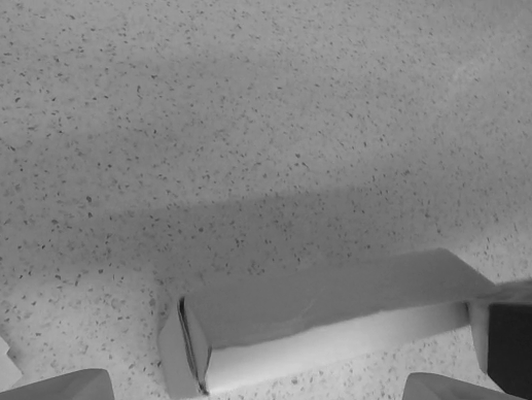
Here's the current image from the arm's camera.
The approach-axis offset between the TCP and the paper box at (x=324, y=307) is 2.9 inches.
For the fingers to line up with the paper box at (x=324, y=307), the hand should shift 1.1 inches to the right.
